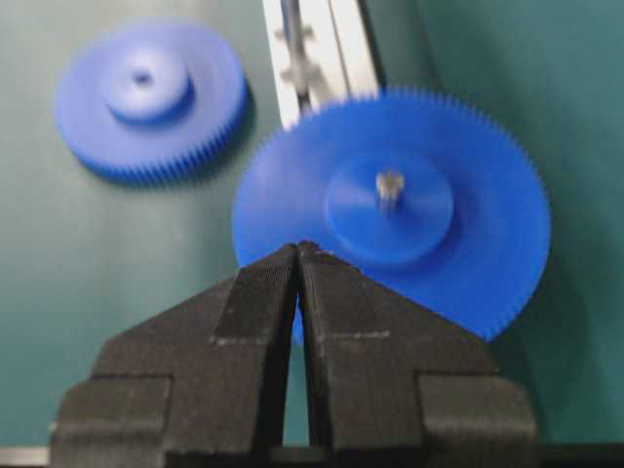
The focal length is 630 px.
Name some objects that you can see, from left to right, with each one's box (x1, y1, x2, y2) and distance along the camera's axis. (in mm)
1. blue plastic gear: [55, 22, 248, 183]; 380 mm
2. blue plastic gear: [233, 91, 551, 340]; 294 mm

